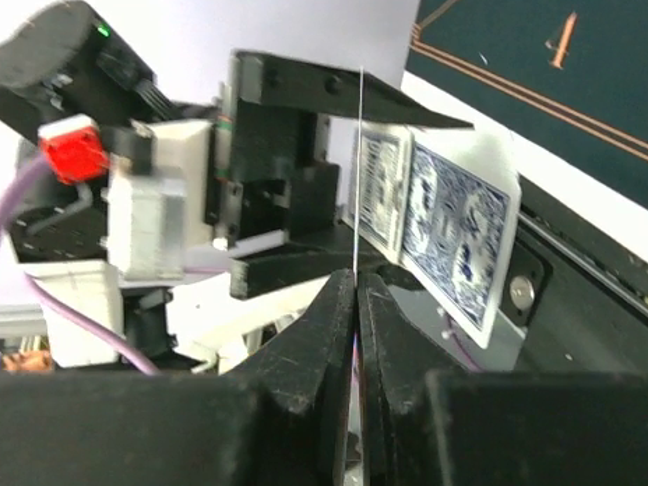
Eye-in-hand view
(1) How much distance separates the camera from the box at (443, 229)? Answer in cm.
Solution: 22.3 centimeters
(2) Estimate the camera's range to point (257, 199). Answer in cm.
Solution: 28.3 centimeters
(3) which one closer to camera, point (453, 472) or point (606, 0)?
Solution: Point (453, 472)
